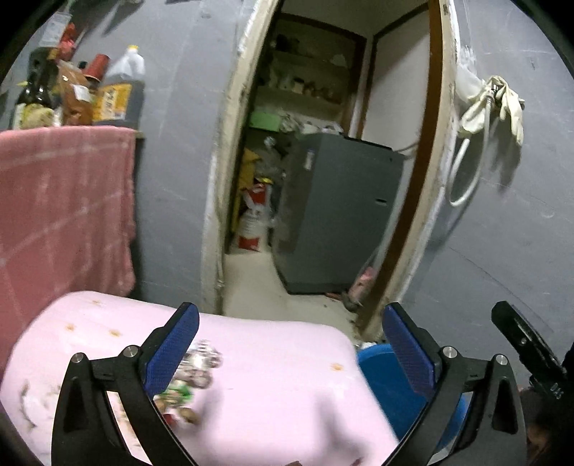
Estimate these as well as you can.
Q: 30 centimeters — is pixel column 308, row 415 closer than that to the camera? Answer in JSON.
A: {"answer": true}
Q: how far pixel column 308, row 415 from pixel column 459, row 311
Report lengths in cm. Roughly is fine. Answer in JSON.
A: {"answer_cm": 74}
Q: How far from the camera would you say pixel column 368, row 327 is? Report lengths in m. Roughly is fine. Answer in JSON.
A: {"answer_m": 0.92}
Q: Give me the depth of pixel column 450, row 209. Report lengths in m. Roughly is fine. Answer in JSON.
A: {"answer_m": 0.68}
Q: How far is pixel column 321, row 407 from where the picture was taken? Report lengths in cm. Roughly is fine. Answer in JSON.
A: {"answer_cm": 17}
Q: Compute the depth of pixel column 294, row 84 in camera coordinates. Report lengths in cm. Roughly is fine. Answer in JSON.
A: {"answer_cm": 151}
